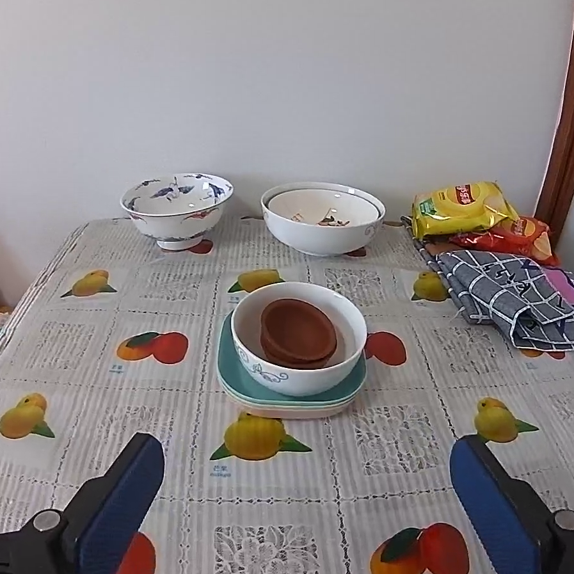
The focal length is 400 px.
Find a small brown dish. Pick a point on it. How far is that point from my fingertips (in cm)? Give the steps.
Where the fingertips would meet: pixel (306, 434), depth ≈ 13.1 cm
Small brown dish: pixel (297, 333), depth ≈ 36.5 cm
Forward = object depth - fingertip depth = 36.5 - 13.1 = 23.4 cm
Right of the fingertips ≈ -0.9 cm
Down from the fingertips ≈ -3.4 cm
Total distance = sqrt(forward^2 + right^2 + down^2) = sqrt(23.4^2 + (-0.9)^2 + (-3.4)^2) = 23.7 cm
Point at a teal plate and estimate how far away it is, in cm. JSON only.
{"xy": [233, 376], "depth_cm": 34.3}
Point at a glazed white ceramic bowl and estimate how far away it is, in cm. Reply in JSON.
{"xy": [311, 211], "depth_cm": 66.8}
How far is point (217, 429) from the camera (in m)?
0.346
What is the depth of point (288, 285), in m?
0.396
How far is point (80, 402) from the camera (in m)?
0.349
